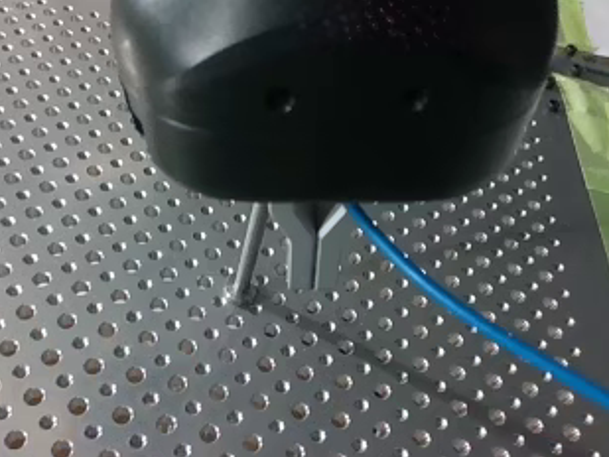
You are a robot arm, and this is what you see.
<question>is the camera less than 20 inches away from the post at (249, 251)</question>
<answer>yes</answer>
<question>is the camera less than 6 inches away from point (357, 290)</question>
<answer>no</answer>
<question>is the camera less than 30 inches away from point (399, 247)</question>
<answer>yes</answer>
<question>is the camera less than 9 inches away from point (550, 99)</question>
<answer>no</answer>
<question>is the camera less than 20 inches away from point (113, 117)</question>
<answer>yes</answer>
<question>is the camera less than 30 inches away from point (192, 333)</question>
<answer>yes</answer>
